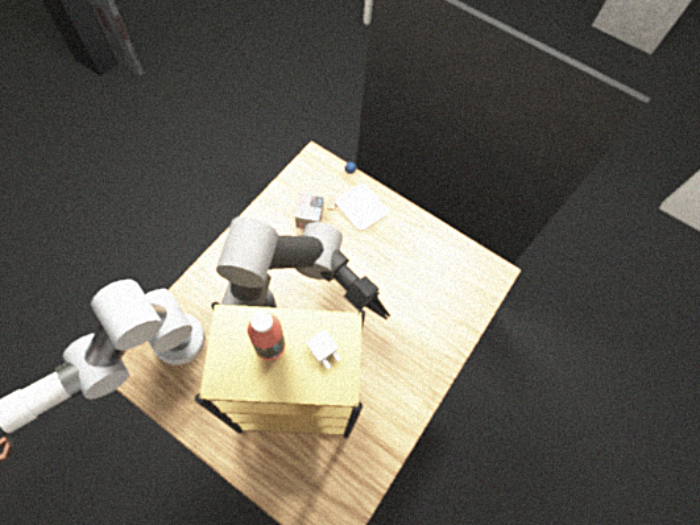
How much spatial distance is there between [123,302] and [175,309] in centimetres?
15.4

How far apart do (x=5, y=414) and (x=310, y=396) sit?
663 millimetres

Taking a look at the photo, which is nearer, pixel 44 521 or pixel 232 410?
pixel 232 410

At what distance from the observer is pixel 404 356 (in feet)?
4.32

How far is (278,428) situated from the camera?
1.21 metres

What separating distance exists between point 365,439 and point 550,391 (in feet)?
4.32

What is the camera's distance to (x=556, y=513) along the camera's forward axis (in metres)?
1.99

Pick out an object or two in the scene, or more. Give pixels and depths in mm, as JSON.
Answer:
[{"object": "tray", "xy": [361, 207], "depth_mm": 1504}, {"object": "charger", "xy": [323, 348], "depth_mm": 846}, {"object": "box", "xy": [309, 210], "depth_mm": 1419}, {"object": "bottle", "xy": [266, 335], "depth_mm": 755}]

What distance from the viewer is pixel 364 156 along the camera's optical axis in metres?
2.07

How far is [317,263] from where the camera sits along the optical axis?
1.18 m

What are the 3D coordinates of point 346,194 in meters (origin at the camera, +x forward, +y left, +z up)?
(1.507, 0.012, 0.208)

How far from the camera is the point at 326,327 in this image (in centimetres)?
88.0

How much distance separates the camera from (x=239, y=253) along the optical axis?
0.96 meters

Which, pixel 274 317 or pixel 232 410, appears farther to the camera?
pixel 232 410

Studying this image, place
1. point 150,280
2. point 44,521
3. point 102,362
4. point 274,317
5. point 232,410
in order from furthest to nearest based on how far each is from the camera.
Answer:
1. point 150,280
2. point 44,521
3. point 102,362
4. point 232,410
5. point 274,317

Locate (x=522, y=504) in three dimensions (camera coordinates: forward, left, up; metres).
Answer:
(2.000, -0.705, -0.988)

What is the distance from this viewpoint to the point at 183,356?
1250mm

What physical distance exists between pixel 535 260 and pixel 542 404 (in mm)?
716
